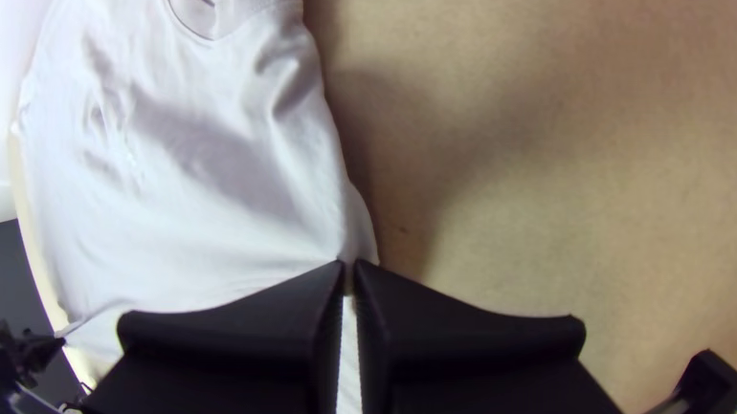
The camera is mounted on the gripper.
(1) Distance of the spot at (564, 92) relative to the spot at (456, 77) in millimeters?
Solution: Around 44 mm
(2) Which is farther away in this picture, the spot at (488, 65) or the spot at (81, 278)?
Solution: The spot at (81, 278)
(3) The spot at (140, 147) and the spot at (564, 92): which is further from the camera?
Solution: The spot at (140, 147)
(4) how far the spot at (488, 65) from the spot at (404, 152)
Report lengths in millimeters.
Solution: Around 49 mm
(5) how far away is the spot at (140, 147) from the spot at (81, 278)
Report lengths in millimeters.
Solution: Around 236 mm
